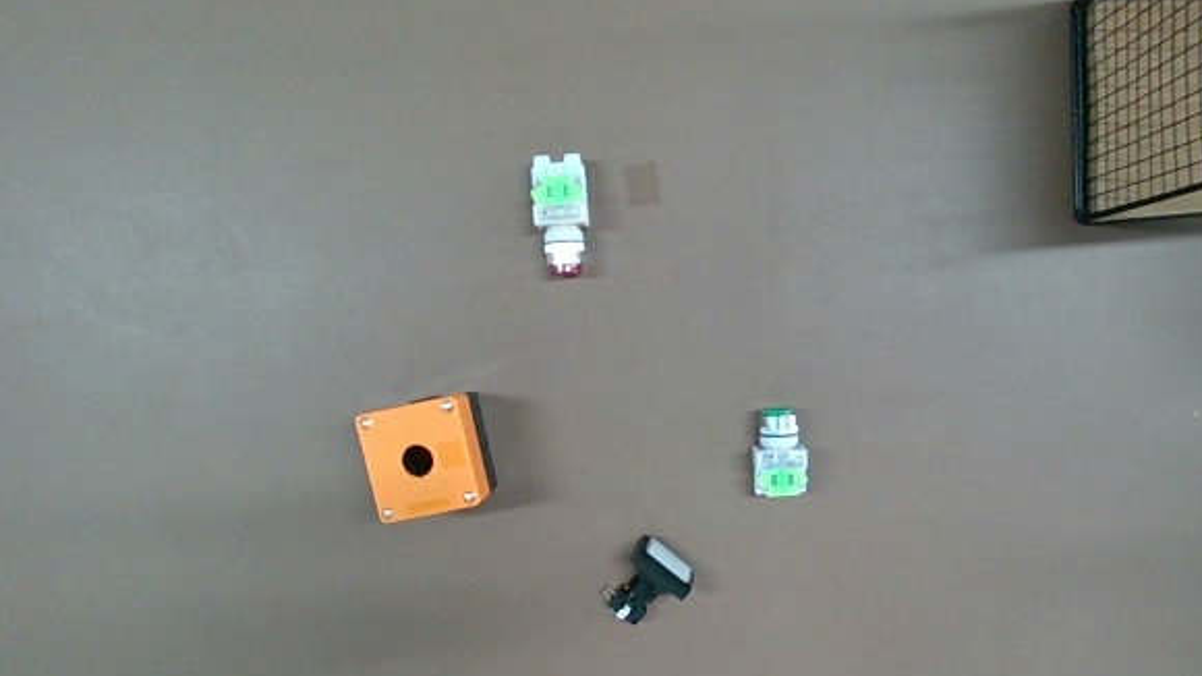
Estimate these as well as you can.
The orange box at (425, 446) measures 8.1 cm across.
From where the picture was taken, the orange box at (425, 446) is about 55.1 cm away.
